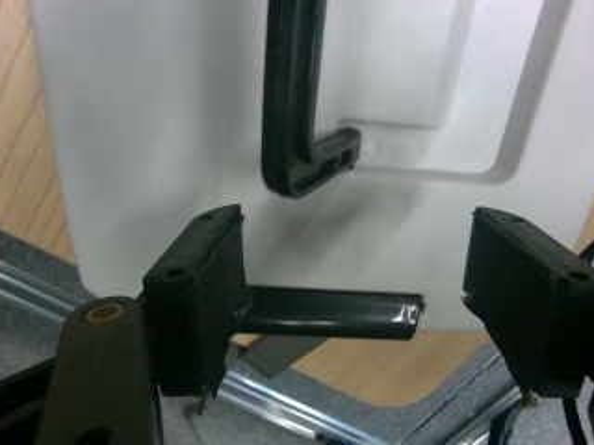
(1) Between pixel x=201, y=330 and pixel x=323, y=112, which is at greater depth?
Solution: pixel x=323, y=112
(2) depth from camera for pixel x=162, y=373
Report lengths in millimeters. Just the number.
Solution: 75
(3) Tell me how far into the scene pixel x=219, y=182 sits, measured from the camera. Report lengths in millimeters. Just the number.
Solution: 128
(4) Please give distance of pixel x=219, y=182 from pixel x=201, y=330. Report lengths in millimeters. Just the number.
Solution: 64
